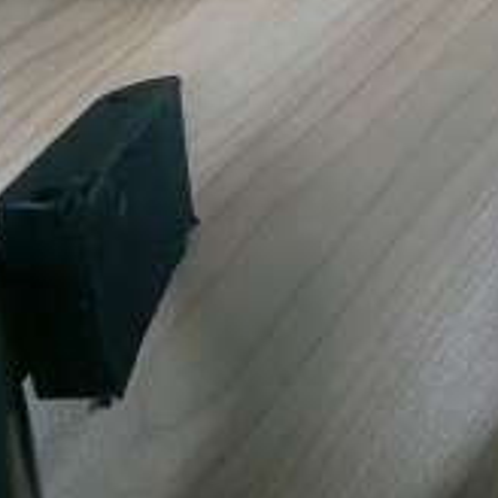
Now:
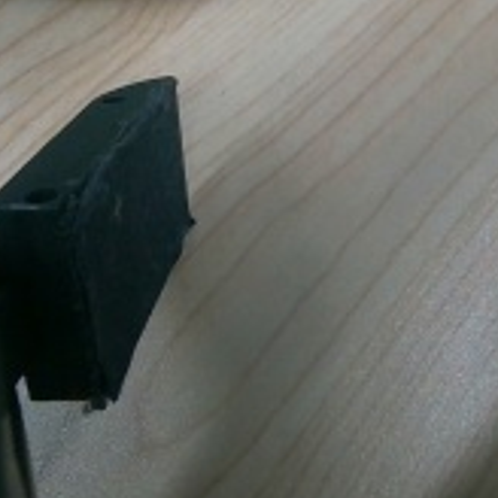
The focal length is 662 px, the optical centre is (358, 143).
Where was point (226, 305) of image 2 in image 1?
[227, 290]
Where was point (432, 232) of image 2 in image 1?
[431, 219]
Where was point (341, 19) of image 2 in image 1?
[341, 10]
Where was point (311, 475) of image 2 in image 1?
[311, 457]
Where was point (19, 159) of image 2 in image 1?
[23, 147]
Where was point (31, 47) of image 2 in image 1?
[34, 37]
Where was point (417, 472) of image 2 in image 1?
[416, 454]
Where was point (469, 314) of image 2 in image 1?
[467, 299]
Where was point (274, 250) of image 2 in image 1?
[275, 237]
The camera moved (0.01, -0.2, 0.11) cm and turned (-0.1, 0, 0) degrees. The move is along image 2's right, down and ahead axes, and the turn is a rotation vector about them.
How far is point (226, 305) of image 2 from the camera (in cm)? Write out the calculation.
In image 1: (227, 290)
Lens distortion: small
Corrected for the turn = (227, 290) rotated by (0.1, 0, 0) degrees = (227, 289)
Shift in y = 289 - 305 = -16 px
Pixels from centre = 289 - 143 = 146 px
Depth = (focal length * move down - pixels from centre * move ahead) / shift = (662 * (-0.2) - 146 * 0.11) / (-16) = (-132.4 - 16.06) / (-16) = -148.46 / (-16) = 9.3 cm
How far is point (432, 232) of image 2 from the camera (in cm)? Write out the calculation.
In image 1: (431, 219)
Lens distortion: small
Corrected for the turn = (431, 219) rotated by (0.1, 0, 0) degrees = (431, 218)
Shift in y = 218 - 232 = -14 px
Pixels from centre = 218 - 143 = 75 px
Depth = (focal length * move down - pixels from centre * move ahead) / shift = (662 * (-0.2) - 75 * 0.11) / (-14) = (-132.4 - 8.25) / (-14) = -140.65 / (-14) = 10.0 cm
